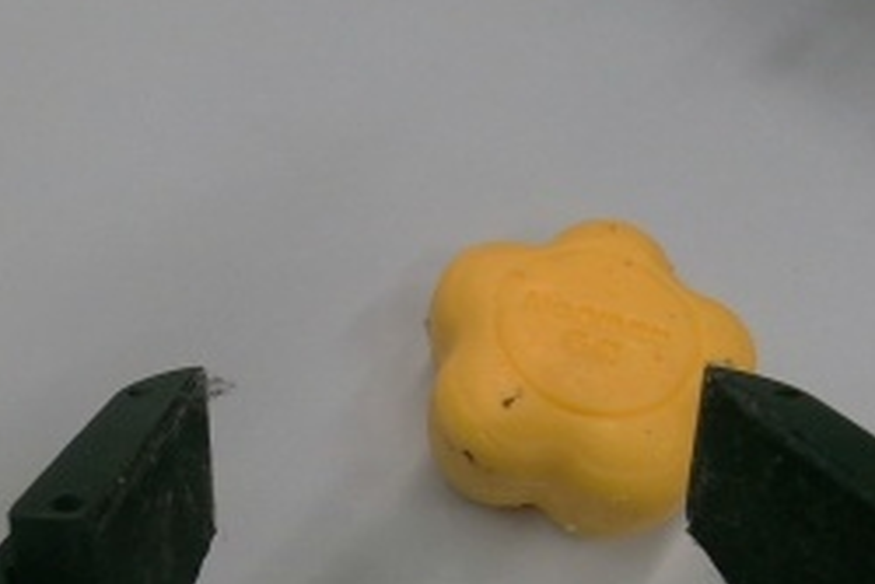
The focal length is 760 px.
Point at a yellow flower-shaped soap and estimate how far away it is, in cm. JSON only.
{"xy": [579, 340], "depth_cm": 14.1}
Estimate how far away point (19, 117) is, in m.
0.22
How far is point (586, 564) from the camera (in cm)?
15.5
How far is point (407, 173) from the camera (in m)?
0.21
